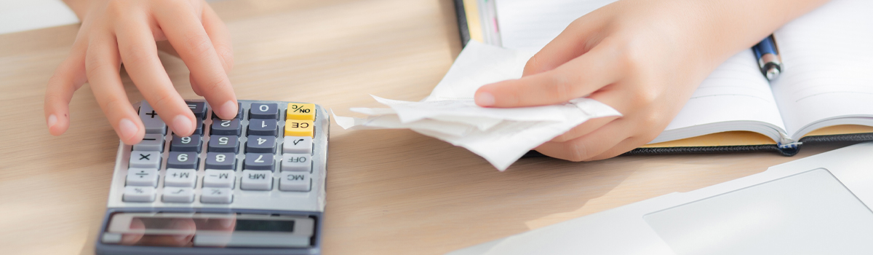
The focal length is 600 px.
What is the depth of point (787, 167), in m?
0.346
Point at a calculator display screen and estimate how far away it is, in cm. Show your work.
Position in the image: (210, 231)
Edges: (108, 229), (313, 232)
Size in pixels = sqrt((313 - 108)^2 + (232 - 229)^2) = 205 px
True size: about 10.0 cm
Distance = focal length * true size / size in pixels = 600 * 10.0 / 205 = 29.3 cm
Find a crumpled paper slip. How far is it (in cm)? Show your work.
Position in the image: (477, 119)
Edges: (333, 114), (619, 114)
Size in pixels = 619 - 333 = 286 px
True size: about 13.8 cm
Distance = focal length * true size / size in pixels = 600 * 13.8 / 286 = 29.0 cm
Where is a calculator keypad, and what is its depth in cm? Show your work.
Position in the image: (223, 155)
Edges: (127, 171), (311, 140)
Size in pixels = sqrt((311 - 127)^2 + (171 - 140)^2) = 187 px
True size: about 9.8 cm
Distance = focal length * true size / size in pixels = 600 * 9.8 / 187 = 31.4 cm
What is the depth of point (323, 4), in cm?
46.7
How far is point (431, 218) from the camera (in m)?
0.316
